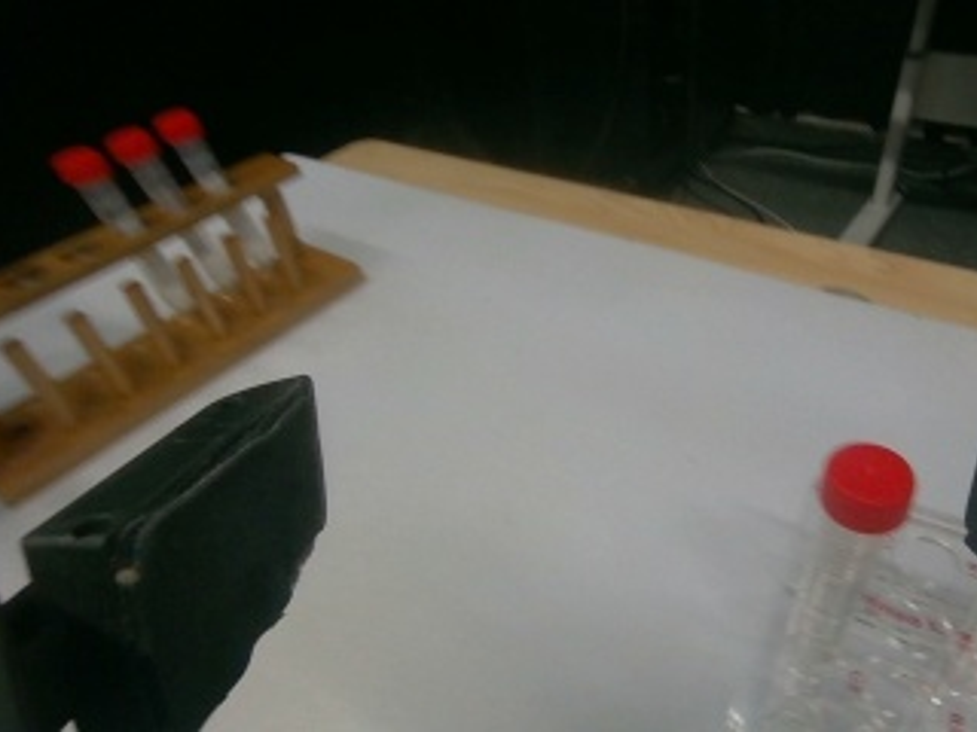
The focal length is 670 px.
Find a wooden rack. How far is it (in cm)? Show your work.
Position in the image: (22, 443)
Edges: (79, 235), (180, 396)
Span in pixels = sqrt((180 - 79)**2 + (396 - 235)**2) = 190 px
Actual span ~ 10.4 cm
Distance from the camera = focal length * actual span / span in pixels = 670 * 10.4 / 190 = 36.7 cm
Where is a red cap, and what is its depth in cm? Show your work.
Position in the image: (865, 495)
Edges: (857, 528), (878, 445)
Span in pixels = sqrt((878 - 857)**2 + (528 - 445)**2) = 86 px
Actual span ~ 2.1 cm
Distance from the camera = focal length * actual span / span in pixels = 670 * 2.1 / 86 = 16.4 cm
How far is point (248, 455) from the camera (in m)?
0.070
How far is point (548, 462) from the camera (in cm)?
33.5
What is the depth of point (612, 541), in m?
0.297
